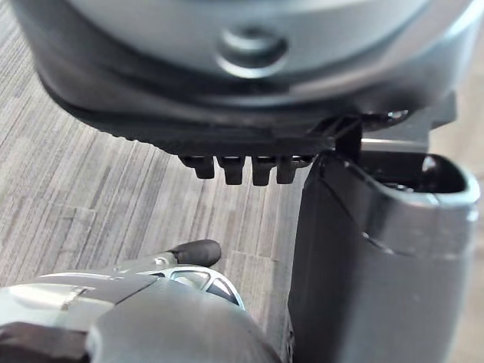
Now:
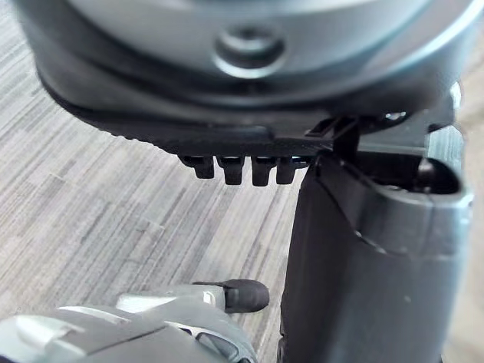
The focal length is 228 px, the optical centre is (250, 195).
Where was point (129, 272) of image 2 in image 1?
[67, 262]
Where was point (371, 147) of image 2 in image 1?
moved
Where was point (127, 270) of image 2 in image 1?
[65, 261]
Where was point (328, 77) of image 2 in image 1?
moved
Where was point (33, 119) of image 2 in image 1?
out of view
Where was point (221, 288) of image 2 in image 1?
[171, 253]
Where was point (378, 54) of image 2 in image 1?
moved
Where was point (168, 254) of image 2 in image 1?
[107, 236]
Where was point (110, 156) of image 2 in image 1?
[12, 146]
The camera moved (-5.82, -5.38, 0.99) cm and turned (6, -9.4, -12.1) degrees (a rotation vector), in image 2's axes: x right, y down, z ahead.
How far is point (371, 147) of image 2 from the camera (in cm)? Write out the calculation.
Match in image 1: it moved, so can't triangulate
Depth: about 5.0 cm
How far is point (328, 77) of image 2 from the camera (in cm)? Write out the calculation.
Match in image 1: it moved, so can't triangulate
Depth: about 4.5 cm
